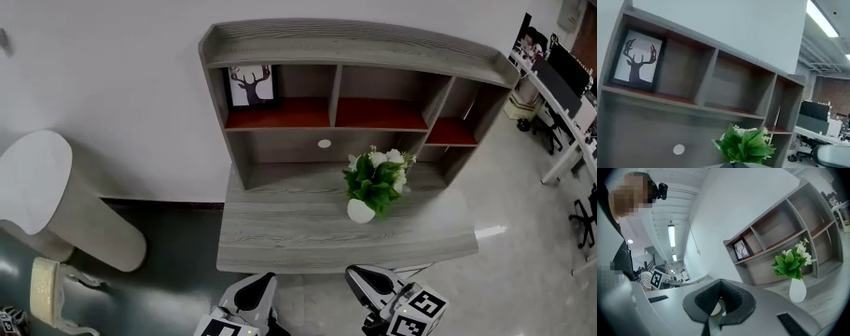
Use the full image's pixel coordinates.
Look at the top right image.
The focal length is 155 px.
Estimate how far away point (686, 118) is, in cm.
62.7
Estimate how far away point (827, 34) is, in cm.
242.2
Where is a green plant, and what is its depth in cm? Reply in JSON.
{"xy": [744, 143], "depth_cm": 42.3}
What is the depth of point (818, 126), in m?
2.64
